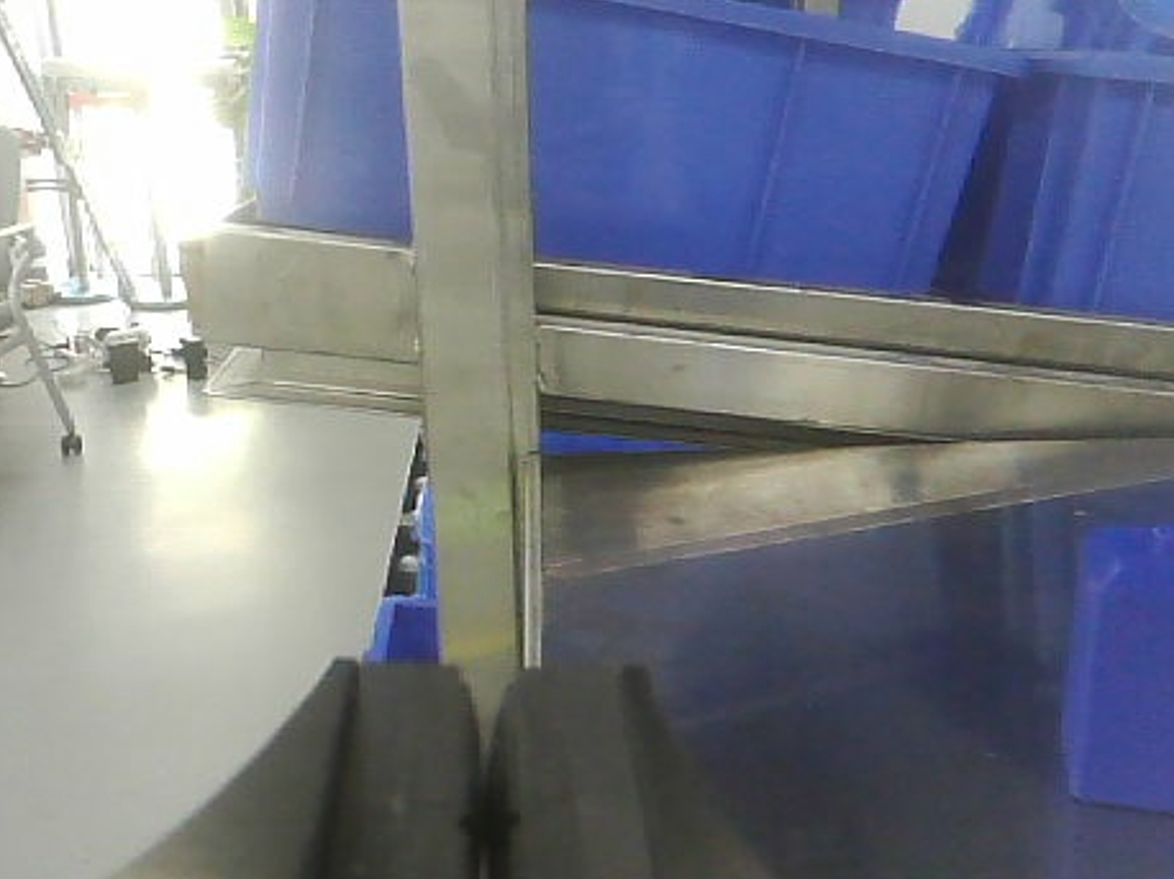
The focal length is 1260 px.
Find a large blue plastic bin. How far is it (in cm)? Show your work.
Location: (1149, 180)
Opposite edges: (1135, 315), (1161, 58)
Size in pixels = √((1161 − 1135)² + (315 − 58)²) = 258 px
Actual size ≈ 14.8 cm
Depth = focal length × actual size / size in pixels = 1260 × 14.8 / 258 = 72.3 cm
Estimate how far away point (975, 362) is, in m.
0.729
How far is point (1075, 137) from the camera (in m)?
0.738
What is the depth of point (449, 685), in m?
0.111
